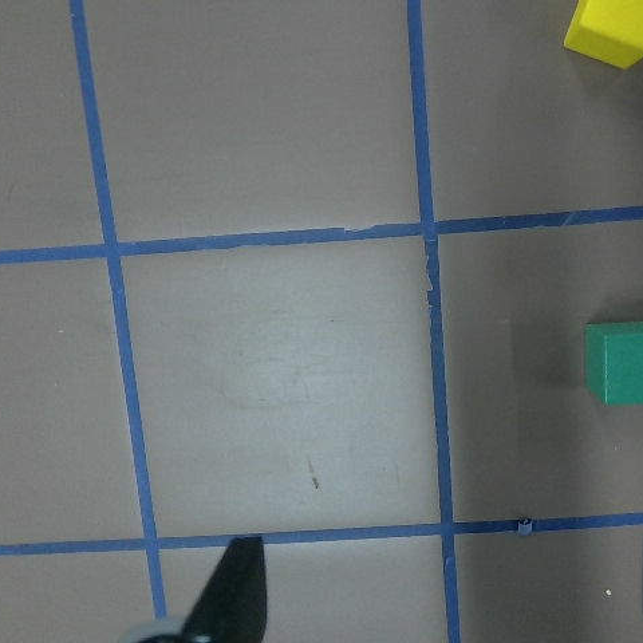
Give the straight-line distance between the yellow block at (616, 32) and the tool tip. The gap is 0.354 metres.
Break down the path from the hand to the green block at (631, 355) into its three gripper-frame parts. The move is 0.145 metres right, 0.007 metres up and 0.266 metres forward.
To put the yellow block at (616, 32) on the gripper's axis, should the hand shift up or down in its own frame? In the gripper frame, the vertical direction toward the yellow block at (616, 32) is up.
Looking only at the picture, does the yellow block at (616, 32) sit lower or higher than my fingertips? The yellow block at (616, 32) is higher in the picture.
